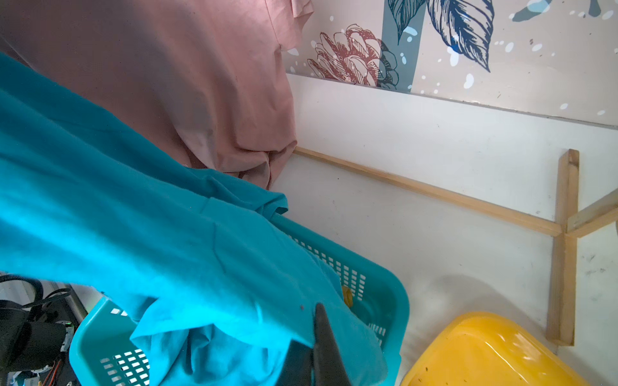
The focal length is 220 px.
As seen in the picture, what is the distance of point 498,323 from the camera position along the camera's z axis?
23.0cm

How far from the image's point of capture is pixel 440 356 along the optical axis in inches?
10.56

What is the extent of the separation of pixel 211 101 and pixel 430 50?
0.461 meters

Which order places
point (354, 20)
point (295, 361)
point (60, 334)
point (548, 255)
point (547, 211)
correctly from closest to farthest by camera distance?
point (295, 361) < point (548, 255) < point (547, 211) < point (60, 334) < point (354, 20)

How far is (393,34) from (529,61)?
0.256 meters

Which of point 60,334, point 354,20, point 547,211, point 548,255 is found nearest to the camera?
point 548,255

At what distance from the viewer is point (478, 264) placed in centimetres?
31.1

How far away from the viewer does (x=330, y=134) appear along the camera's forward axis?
0.499 meters

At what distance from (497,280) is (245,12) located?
51.6 centimetres

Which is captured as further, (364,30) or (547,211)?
(364,30)

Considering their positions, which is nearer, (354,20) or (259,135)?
(259,135)

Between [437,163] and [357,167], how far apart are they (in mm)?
146

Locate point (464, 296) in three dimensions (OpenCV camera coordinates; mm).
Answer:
(213, 132, 297)

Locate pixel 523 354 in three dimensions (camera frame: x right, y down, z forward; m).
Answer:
(0.228, 0.161, 0.232)

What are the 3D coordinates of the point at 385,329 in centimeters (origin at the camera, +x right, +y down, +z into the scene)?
(8.0, 13.4, 22.9)

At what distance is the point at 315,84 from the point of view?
1.983ft

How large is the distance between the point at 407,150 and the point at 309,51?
0.403 m

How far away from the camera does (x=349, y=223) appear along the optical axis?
1.259ft

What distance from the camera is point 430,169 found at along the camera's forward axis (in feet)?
1.310

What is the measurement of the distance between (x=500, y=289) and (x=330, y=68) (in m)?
0.598

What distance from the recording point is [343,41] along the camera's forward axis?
0.548 meters

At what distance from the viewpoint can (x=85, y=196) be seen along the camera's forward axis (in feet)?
0.276
